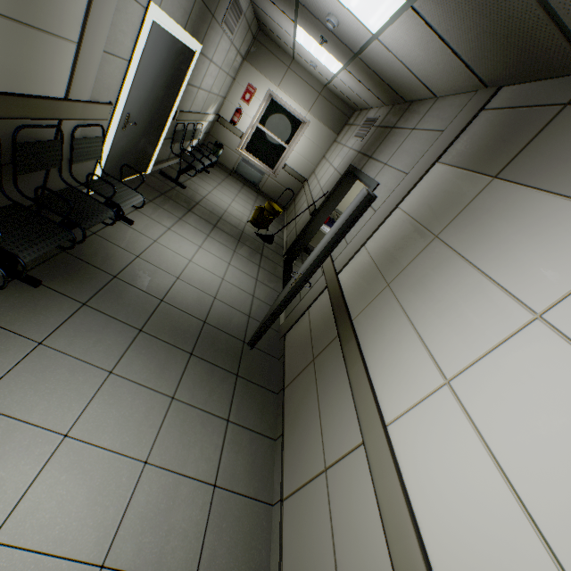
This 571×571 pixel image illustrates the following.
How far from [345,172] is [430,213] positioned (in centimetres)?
317

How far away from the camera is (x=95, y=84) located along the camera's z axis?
8.82 ft

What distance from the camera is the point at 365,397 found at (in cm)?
183

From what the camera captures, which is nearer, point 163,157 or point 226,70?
point 163,157

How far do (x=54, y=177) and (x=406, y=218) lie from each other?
11.3 ft

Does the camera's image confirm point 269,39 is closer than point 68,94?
No

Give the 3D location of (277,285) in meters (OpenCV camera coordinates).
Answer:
(-0.14, -0.01, 4.88)

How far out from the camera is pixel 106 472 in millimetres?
1700

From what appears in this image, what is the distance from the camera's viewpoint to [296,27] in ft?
15.5

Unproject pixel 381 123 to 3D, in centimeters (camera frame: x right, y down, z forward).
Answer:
(164, -276, 487)

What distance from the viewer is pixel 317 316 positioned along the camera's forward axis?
10.4 ft

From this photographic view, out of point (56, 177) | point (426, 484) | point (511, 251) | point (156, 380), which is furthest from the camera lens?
point (56, 177)

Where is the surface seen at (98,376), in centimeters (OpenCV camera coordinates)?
(-136, 67, 208)

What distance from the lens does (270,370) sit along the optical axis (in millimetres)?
3195

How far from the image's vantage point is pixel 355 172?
462cm

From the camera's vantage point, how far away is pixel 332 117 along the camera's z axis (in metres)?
7.77

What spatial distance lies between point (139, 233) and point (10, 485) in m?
2.84

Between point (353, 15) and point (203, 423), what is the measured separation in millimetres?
4266

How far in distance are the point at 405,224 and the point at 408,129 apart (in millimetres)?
1895

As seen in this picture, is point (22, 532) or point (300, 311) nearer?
point (22, 532)

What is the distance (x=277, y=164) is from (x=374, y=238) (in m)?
6.46

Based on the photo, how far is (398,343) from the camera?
1893 millimetres

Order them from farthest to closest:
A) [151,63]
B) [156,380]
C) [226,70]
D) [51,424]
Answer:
[226,70] > [151,63] > [156,380] > [51,424]
